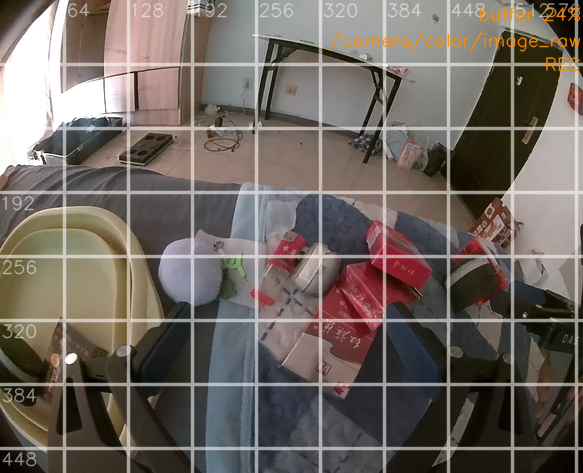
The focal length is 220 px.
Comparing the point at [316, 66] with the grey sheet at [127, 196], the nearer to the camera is the grey sheet at [127, 196].
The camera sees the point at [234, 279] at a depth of 19.4 cm.
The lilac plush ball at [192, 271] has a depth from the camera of 16.6 cm.
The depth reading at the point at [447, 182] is 179.0 cm.
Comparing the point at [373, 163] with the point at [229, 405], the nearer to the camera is the point at [229, 405].
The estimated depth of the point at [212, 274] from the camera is 17.5 cm.
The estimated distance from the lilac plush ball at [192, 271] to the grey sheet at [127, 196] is 15.7 cm.
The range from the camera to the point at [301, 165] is 128.5 cm.
